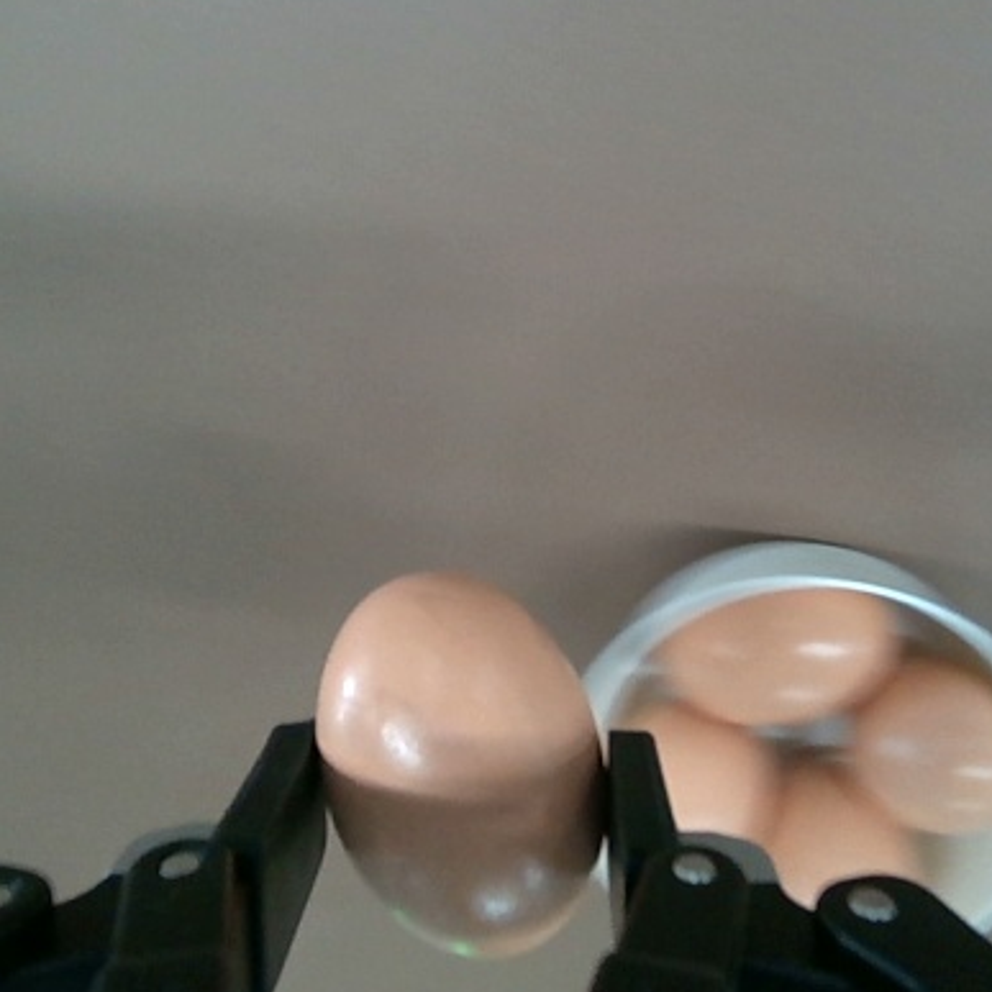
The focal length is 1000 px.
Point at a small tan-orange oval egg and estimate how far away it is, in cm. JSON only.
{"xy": [775, 660], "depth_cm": 24.3}
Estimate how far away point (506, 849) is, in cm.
14.5
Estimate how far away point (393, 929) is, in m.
0.343
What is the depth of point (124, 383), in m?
0.291
